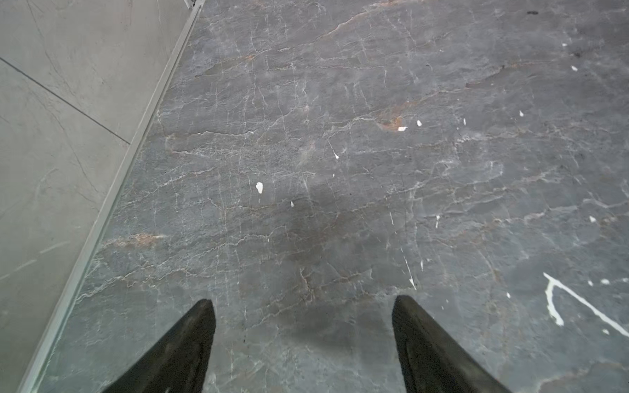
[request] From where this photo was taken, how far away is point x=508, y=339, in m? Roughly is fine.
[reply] Close to 0.14 metres.
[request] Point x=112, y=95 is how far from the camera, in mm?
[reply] Point x=112, y=95 sits about 287 millimetres away.
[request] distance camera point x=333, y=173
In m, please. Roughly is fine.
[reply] Its depth is about 0.20 metres.
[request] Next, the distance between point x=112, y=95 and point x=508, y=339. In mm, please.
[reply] Around 441 millimetres.
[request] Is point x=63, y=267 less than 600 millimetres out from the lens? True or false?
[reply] true
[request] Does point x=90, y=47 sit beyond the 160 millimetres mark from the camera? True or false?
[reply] true
